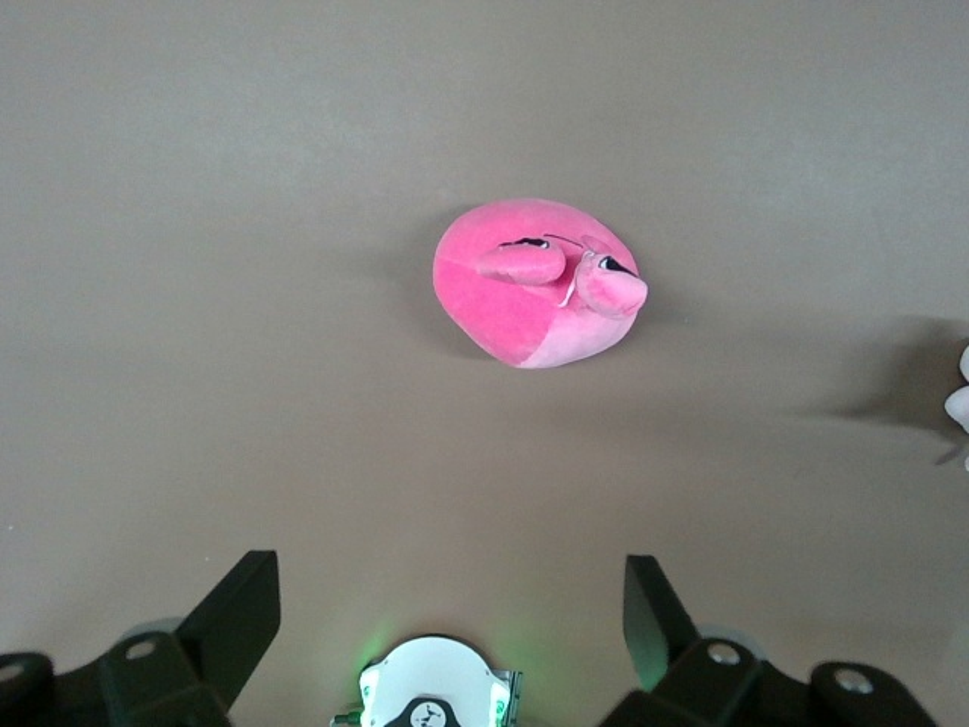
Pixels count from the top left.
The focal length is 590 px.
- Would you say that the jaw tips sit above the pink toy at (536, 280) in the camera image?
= no
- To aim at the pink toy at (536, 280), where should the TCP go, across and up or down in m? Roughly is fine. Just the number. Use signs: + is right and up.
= [+0.04, +0.10]
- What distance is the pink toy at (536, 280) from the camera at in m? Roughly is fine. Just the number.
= 0.41
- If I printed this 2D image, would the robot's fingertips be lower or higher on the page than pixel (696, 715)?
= higher
